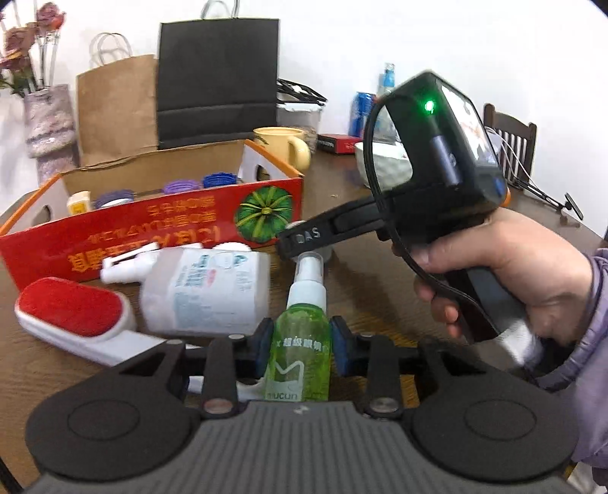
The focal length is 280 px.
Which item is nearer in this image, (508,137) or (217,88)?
(217,88)

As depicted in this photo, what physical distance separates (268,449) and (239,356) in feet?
0.181

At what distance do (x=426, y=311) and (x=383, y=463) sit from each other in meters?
0.198

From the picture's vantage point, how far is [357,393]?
0.505ft

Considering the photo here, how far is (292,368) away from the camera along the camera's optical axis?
0.120 meters

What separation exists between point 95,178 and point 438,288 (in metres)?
0.479

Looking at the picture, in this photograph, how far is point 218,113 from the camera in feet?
1.694

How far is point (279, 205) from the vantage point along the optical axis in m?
0.271

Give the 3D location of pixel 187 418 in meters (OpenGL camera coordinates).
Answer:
(-0.026, -0.037, -0.052)

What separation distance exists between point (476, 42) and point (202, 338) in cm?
119.8

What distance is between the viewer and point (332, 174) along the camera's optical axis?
52.8 centimetres

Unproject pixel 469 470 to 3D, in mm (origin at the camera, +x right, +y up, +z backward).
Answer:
(31, -40, -34)

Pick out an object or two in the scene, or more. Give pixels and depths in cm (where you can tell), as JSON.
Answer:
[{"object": "red lint brush", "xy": [72, 311], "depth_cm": 15.1}, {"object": "green spray bottle", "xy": [300, 353], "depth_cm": 12.4}, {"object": "white square bottle", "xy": [205, 288], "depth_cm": 16.6}, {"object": "chair", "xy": [510, 141]}]

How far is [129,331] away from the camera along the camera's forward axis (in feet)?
0.510

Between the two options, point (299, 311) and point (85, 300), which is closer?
point (299, 311)

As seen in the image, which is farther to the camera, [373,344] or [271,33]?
[271,33]

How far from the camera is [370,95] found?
2.188ft

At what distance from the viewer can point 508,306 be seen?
0.397 feet
